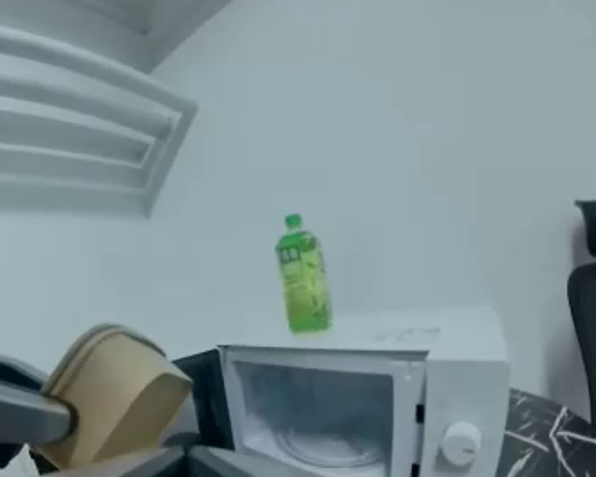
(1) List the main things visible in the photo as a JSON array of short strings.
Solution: ["white microwave", "green bottle", "tan container", "gripper", "black chair", "dark marble-patterned surface", "white wall"]
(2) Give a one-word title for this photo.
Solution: Microwave
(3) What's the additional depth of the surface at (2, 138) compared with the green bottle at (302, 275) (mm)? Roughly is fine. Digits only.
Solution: 316
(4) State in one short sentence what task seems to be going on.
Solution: A gripper seems to be putting a tan container into an open microwave or taking it out.
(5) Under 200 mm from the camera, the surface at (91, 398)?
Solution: Yes.
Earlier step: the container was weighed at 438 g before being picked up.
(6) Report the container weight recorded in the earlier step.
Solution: 438 g
